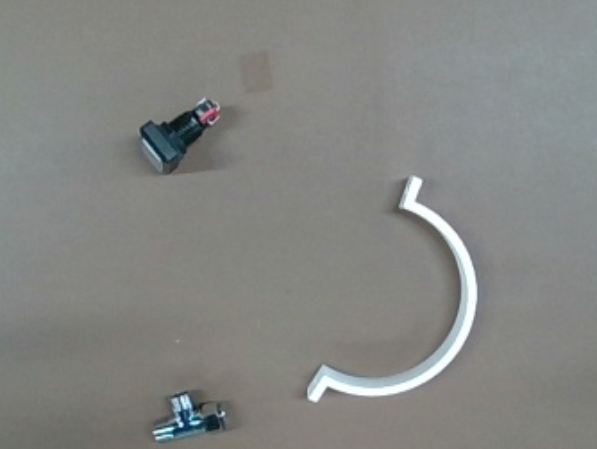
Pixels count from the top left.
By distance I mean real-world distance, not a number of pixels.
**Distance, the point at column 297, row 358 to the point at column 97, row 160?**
228 mm

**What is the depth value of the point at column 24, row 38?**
552 mm

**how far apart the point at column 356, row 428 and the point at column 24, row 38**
412 mm

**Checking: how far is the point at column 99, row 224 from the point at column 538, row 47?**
371 mm

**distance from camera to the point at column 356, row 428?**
566 mm

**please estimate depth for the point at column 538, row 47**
555 mm

